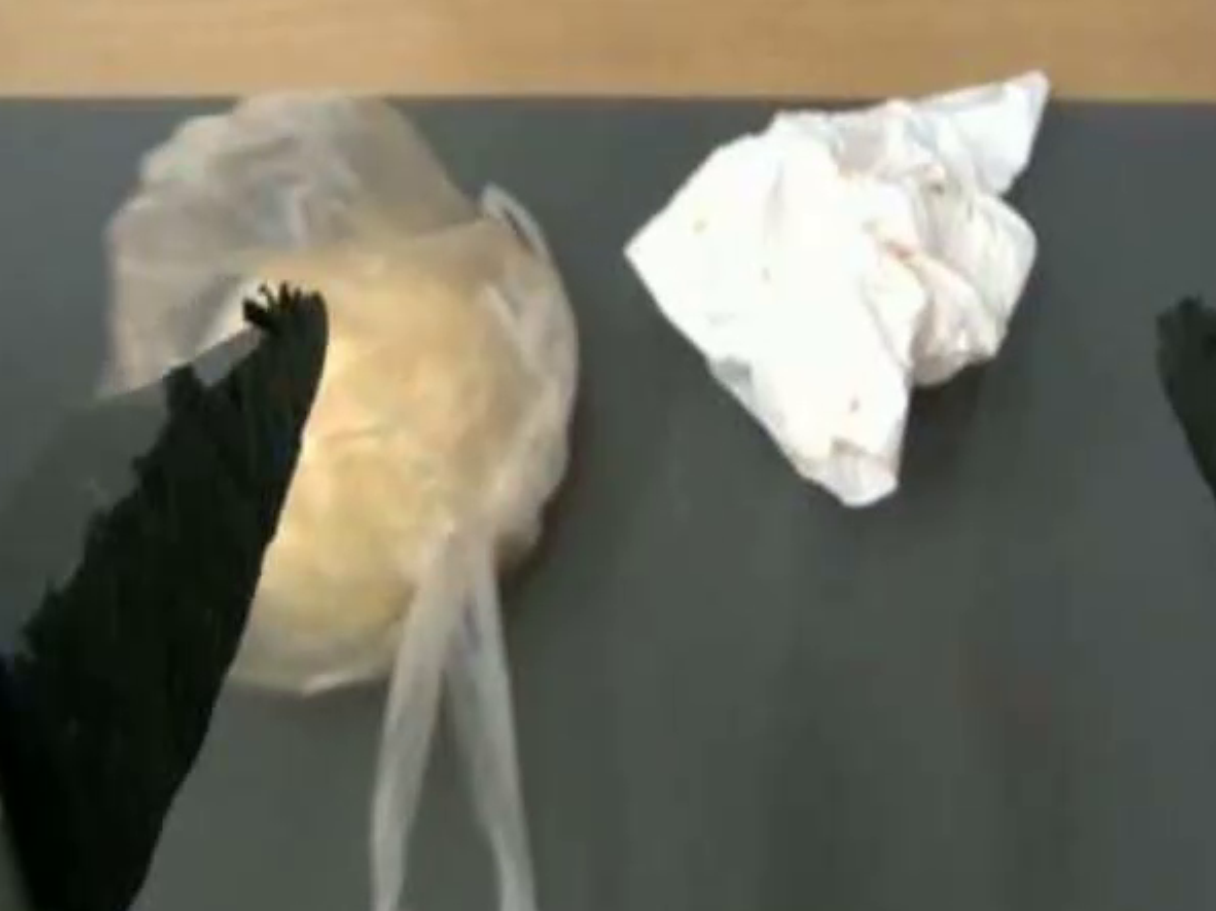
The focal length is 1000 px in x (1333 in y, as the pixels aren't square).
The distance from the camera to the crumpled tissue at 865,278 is 8.4 in.
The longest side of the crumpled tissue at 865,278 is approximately 4.6 in.
